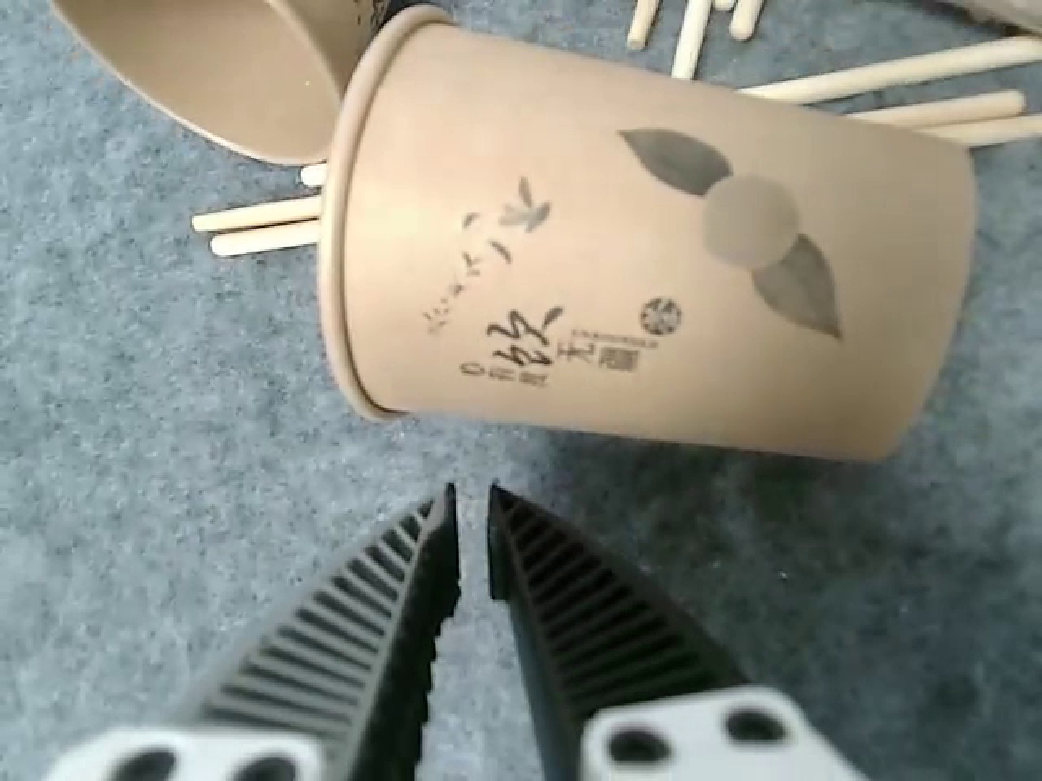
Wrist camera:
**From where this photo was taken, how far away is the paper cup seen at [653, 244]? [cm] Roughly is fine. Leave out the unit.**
9

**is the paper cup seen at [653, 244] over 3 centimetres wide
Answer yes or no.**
yes

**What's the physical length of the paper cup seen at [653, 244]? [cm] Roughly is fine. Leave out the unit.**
8

